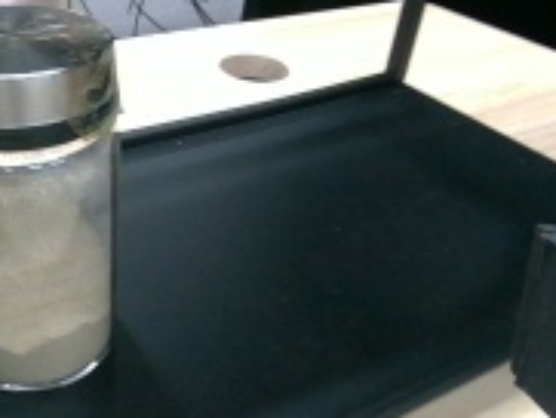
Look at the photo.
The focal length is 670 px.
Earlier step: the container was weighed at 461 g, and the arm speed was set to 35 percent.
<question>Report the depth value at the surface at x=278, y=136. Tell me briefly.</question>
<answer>I'd estimate 14.8in.</answer>
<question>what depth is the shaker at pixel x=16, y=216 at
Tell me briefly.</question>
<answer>It's 6.7in away.</answer>
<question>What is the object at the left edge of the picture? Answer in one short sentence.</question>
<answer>It is a clear shaker with a metal cap and pale powder inside.</answer>
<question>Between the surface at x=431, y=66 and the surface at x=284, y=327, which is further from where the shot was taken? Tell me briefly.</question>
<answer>My answer is the surface at x=431, y=66.</answer>
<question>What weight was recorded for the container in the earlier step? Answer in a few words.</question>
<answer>461 g</answer>
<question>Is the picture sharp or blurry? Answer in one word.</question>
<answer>Blurry</answer>
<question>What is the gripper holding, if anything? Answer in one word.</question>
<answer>Nothing</answer>
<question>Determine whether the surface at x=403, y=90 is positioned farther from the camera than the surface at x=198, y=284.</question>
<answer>yes</answer>
